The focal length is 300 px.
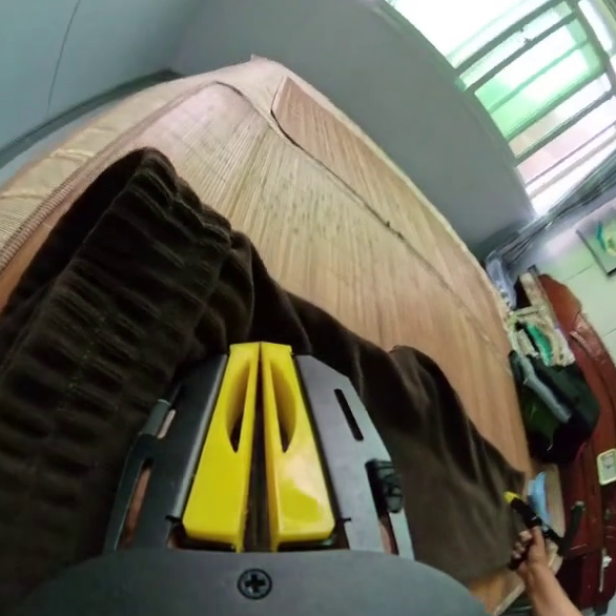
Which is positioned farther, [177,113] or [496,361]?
[496,361]

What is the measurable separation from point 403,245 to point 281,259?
515 millimetres

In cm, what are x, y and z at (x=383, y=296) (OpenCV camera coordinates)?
(13.6, -2.2, 53.6)

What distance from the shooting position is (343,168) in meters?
0.778

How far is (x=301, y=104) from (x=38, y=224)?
99.8cm

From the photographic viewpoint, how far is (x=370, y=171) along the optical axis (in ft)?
3.262

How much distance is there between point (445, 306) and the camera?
0.808 m

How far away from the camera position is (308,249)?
0.433 m

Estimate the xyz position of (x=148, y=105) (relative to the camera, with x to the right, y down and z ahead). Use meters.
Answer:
(-0.193, -0.279, 0.310)

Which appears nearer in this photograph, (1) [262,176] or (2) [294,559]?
(2) [294,559]

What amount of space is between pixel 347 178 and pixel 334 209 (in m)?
0.235

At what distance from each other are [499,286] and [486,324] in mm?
1471

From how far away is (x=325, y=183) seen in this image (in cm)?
62.1

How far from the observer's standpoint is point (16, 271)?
0.132 metres

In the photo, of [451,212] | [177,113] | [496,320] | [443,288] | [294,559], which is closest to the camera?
[294,559]

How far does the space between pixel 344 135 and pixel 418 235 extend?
486 millimetres

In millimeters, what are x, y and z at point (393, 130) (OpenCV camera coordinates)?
(667, -1313, 1998)

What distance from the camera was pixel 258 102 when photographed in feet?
1.925

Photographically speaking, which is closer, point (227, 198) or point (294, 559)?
point (294, 559)

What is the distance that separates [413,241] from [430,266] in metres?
0.091

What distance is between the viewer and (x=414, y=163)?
7.130 ft

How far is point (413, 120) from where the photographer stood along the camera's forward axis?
6.408 feet

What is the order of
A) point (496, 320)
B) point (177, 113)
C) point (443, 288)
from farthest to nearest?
1. point (496, 320)
2. point (443, 288)
3. point (177, 113)
